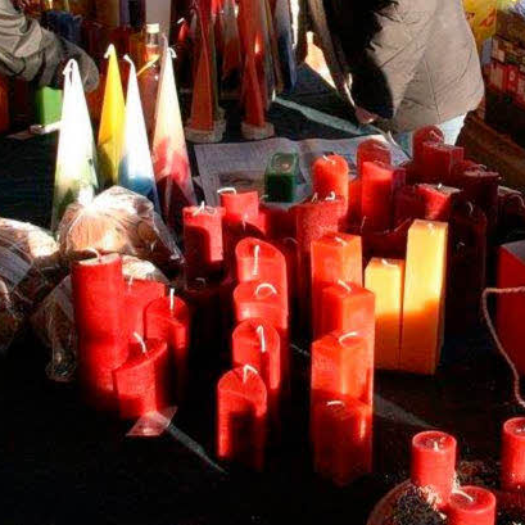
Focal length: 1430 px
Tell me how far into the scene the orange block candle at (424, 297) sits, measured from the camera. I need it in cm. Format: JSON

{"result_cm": 176.1}

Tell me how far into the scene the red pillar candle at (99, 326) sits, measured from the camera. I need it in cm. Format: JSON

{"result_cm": 167.7}

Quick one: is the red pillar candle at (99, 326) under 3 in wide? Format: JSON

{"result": true}

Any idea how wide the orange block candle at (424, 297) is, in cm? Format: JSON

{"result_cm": 4.9}

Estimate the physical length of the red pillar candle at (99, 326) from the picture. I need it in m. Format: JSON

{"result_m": 0.175}

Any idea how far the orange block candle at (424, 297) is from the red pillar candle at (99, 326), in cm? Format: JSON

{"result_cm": 38.9}

